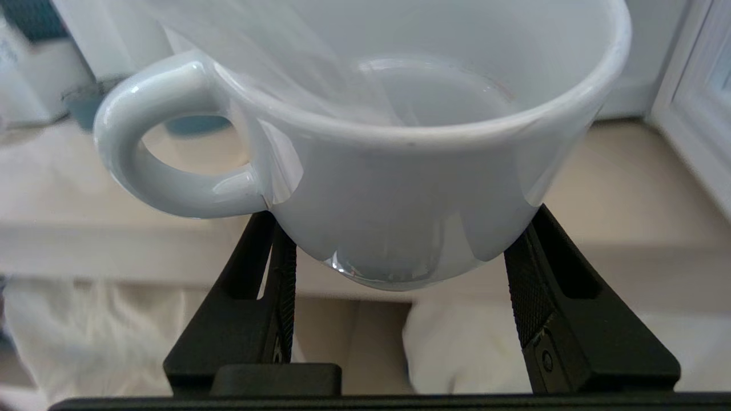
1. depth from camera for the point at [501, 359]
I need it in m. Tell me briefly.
Measured from the camera, the point at [501, 359] is 0.579 m away.
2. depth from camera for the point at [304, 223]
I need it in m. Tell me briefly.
Measured from the camera, the point at [304, 223] is 0.089 m away.
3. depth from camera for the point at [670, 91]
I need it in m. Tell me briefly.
Measured from the camera, the point at [670, 91] is 0.355 m away.
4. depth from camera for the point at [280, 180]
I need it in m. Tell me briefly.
Measured from the camera, the point at [280, 180] is 0.081 m away.
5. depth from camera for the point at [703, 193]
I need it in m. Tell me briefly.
Measured from the camera, the point at [703, 193] is 0.326 m away.
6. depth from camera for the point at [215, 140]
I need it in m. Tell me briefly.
Measured from the camera, the point at [215, 140] is 0.510 m away.
